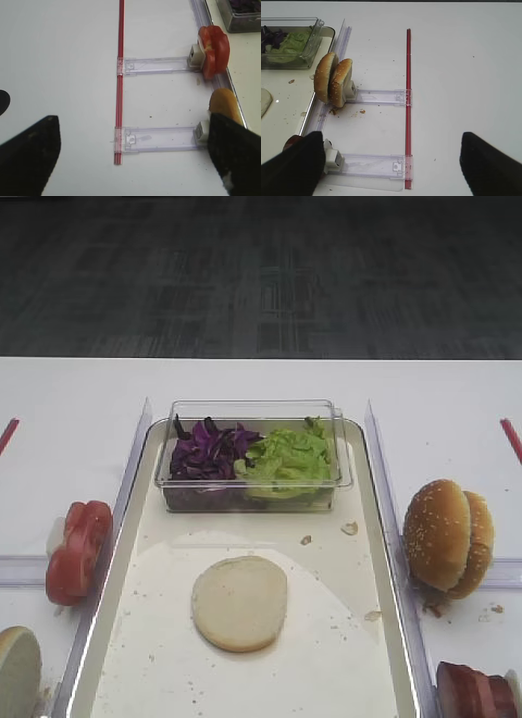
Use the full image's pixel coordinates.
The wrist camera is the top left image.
Prompt: how far is the tomato slices seen at (x=213, y=51) off the gripper centerline, left or right?
Response: right by 12.8 cm

Prompt: Tool tip moves 50 cm along its heading. Still short of the tomato slices seen at (x=213, y=51) afterwards? Reply YES or NO.
Response: NO

